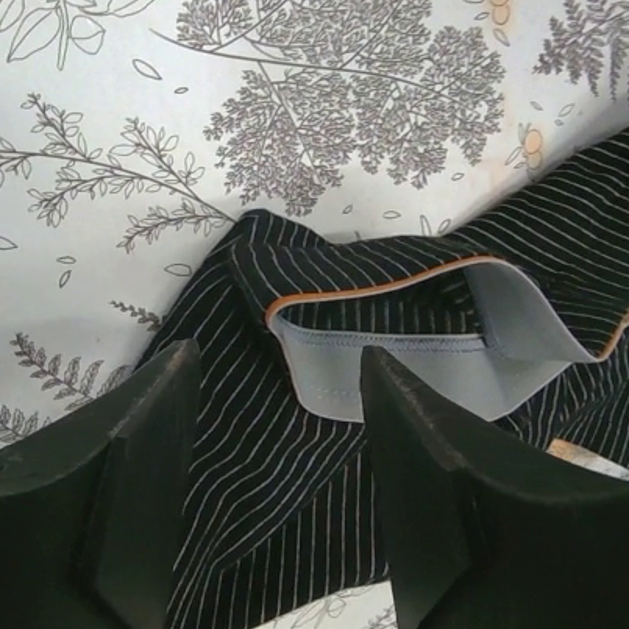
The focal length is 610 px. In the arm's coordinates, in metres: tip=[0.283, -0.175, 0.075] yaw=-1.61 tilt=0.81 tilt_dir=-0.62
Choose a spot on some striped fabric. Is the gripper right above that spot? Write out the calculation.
Striped fabric: at (281, 534)
Where the gripper would land: (218, 320)
Gap right in the picture ≈ 0.016 m
Gap up in the picture ≈ -0.071 m
Picture right, in the arm's axes = (cos(yaw), sin(yaw)) = (cos(-1.61), sin(-1.61)) = (-0.039, -0.999)
Picture up, in the arm's axes = (-sin(yaw), cos(yaw)) = (0.999, -0.039)
Move = gap right × picture right + gap up × picture up = 0.016 × (-0.039, -0.999) + (-0.071) × (0.999, -0.039) = (-0.072, -0.013) m
New position = tip + move = (0.283, -0.175) + (-0.072, -0.013) = (0.211, -0.188) m
Distance to move = √((-0.072)² + (-0.013)²) = 0.073 m
Lined up (within 0.02 m)? 0.073 ≥ 0.02, so no
